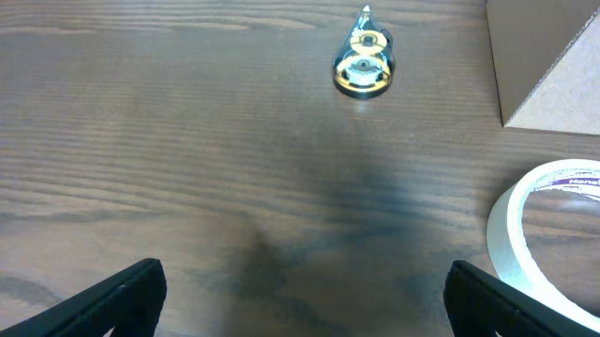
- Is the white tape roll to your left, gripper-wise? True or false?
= False.
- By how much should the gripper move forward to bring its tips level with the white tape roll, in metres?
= 0.078
